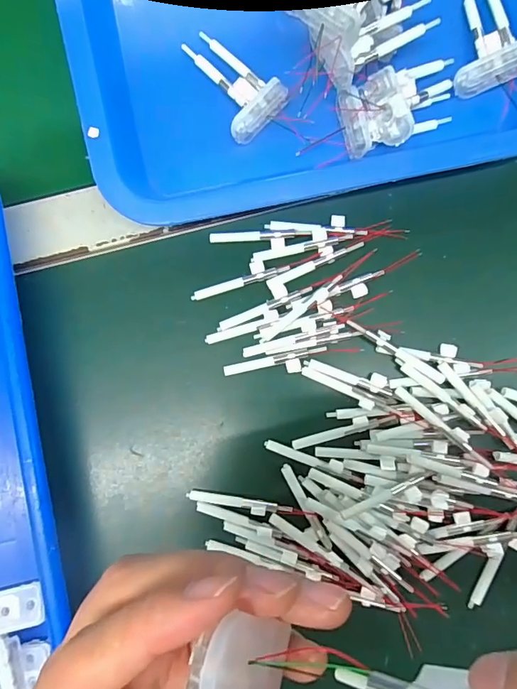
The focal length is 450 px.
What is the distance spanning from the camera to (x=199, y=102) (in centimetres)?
26.4

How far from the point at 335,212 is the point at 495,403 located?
0.141 metres

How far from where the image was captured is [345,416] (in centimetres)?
25.6

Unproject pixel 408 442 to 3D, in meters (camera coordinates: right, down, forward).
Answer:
(0.085, 0.055, 0.255)

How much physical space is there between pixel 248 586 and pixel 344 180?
229mm

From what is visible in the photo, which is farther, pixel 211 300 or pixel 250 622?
pixel 211 300

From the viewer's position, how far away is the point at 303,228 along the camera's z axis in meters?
0.264

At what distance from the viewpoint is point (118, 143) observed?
24.6 centimetres

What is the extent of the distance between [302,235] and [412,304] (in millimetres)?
76

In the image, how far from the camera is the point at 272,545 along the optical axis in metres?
0.251

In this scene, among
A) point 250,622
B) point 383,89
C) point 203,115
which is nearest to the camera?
point 250,622

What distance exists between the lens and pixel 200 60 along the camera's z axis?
26.0cm

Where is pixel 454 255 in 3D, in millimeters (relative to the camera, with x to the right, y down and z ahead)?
(116, -53, 268)

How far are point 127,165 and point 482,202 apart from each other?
0.206 meters

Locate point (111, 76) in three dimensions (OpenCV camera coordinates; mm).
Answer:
(-81, -148, 250)

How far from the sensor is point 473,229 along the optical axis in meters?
0.269

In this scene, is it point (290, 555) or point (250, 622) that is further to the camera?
point (290, 555)

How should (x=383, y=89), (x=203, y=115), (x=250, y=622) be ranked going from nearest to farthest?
(x=250, y=622)
(x=383, y=89)
(x=203, y=115)

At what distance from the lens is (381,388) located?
25.5cm

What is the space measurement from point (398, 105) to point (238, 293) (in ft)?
0.434

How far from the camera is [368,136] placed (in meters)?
0.251

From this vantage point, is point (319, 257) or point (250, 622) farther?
point (319, 257)

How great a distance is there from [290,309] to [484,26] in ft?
0.635
